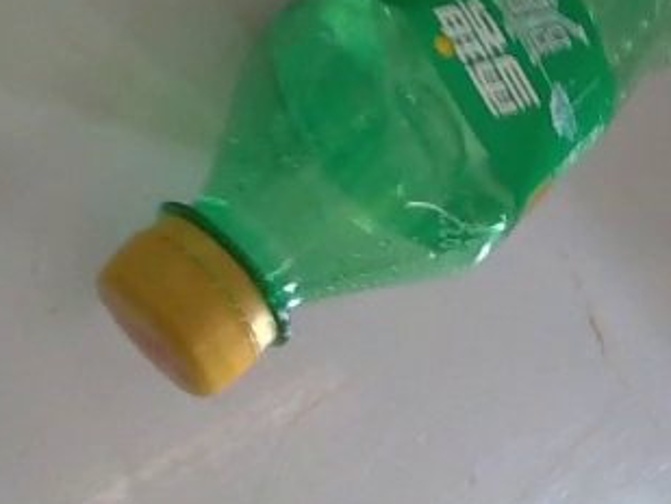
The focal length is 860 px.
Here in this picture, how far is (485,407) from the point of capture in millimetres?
232

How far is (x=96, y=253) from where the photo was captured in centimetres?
16.9

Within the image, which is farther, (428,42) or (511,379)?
(511,379)

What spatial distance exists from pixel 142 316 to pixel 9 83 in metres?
0.055

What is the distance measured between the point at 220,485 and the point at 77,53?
9.7cm

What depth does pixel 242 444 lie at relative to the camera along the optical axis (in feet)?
0.625

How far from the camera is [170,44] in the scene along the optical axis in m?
0.174

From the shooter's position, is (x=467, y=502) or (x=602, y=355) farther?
(x=602, y=355)

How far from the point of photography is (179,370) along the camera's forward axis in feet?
0.457

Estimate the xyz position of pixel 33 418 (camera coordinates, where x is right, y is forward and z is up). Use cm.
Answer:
(-5.9, 16.3, -3.3)

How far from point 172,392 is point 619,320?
0.477ft

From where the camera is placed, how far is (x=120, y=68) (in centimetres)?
16.9

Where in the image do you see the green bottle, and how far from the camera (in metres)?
(454, 127), 0.147 metres

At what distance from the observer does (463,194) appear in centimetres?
14.9

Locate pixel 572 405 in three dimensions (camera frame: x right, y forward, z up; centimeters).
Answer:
(6.9, 25.2, -4.5)

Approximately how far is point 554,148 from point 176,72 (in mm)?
77

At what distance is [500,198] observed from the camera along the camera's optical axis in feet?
0.498

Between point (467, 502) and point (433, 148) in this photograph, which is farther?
point (467, 502)
